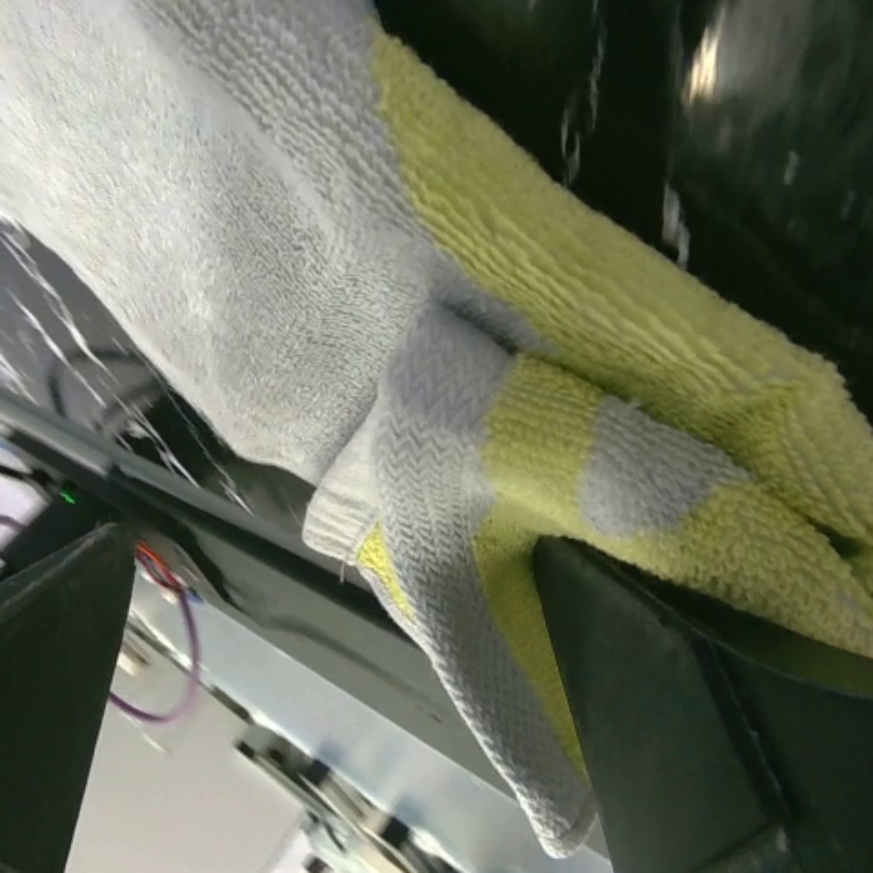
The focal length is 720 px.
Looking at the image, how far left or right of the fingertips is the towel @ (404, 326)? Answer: It comes to 0.012 metres to the right.
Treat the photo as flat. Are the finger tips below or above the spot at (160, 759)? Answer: In the photo, the finger tips are above the spot at (160, 759).
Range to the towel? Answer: Roughly 0.117 metres.
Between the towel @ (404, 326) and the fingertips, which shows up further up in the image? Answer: In the image, the towel @ (404, 326) appears further up.
